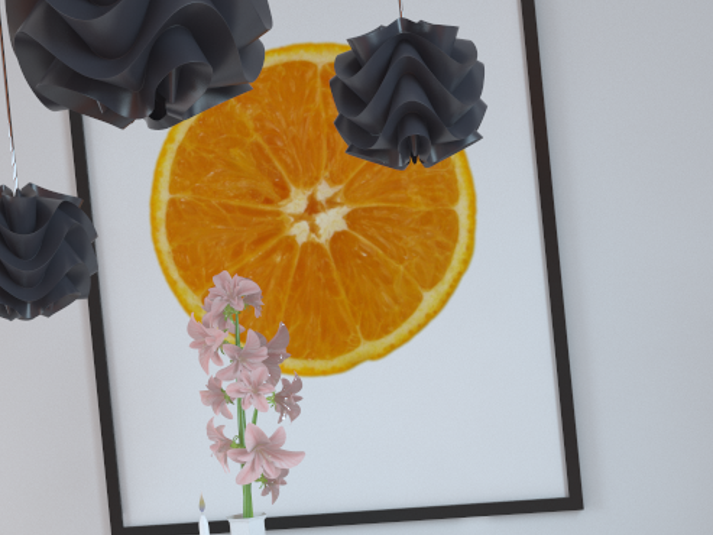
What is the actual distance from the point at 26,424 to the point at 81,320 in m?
0.21

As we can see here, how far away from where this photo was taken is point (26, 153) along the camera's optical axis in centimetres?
224

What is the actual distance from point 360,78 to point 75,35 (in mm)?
315

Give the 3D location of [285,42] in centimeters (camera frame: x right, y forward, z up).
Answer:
(-12, 214, 37)

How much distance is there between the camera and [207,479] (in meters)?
2.14

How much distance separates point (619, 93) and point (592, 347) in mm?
401

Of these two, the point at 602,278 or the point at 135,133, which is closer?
the point at 602,278

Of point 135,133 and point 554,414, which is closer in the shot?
point 554,414

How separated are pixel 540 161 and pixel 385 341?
0.38 metres

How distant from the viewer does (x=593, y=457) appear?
2021 mm

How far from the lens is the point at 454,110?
1.36 metres

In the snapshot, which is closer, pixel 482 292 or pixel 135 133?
pixel 482 292

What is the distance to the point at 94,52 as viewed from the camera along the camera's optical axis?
1.40 meters

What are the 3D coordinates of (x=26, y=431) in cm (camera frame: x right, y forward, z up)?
(-58, 223, -29)

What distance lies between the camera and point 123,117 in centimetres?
147

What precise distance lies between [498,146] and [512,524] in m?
0.61

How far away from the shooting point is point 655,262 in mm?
2010

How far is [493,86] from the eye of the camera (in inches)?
81.2

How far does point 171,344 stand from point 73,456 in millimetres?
269

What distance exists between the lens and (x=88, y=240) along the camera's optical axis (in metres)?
1.49

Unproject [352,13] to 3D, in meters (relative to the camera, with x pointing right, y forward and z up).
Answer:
(-0.01, 2.11, 0.41)
